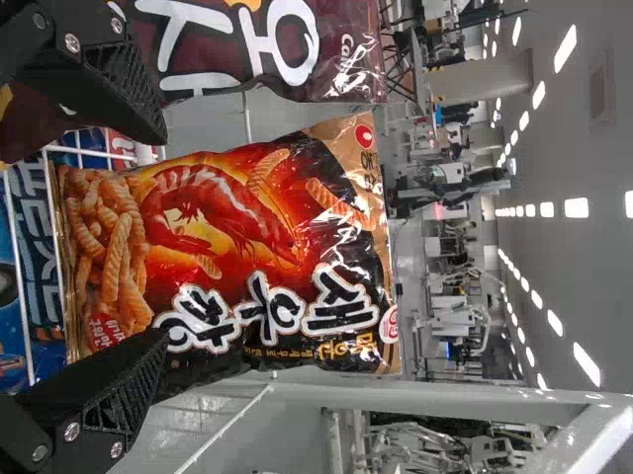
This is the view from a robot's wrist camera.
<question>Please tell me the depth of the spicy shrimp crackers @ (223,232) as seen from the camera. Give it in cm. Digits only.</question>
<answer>22.2</answer>
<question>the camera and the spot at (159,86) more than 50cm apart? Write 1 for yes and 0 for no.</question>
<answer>0</answer>
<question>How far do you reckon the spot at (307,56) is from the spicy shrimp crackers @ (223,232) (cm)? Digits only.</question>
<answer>11.7</answer>
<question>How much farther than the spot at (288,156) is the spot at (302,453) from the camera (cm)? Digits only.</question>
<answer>241.3</answer>
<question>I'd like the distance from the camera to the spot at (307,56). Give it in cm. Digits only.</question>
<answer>23.4</answer>
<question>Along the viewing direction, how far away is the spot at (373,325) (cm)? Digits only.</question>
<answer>24.0</answer>
